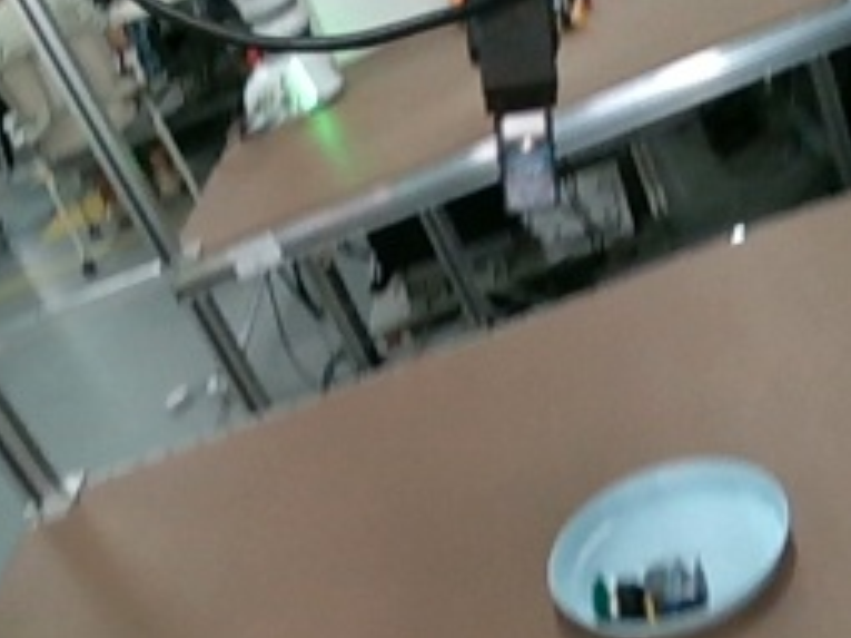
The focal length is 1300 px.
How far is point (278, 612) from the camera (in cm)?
112.3
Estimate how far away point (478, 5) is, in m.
0.50
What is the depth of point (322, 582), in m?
1.14
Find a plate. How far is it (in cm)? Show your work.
Location: (719, 512)
Endpoints: (552, 549), (782, 549)
Size in pixels = 782 - 552 = 230 px
Real size ≈ 17.5 cm
Distance = focal length × real size / size in pixels = 1300 × 17.5 / 230 = 98.9 cm
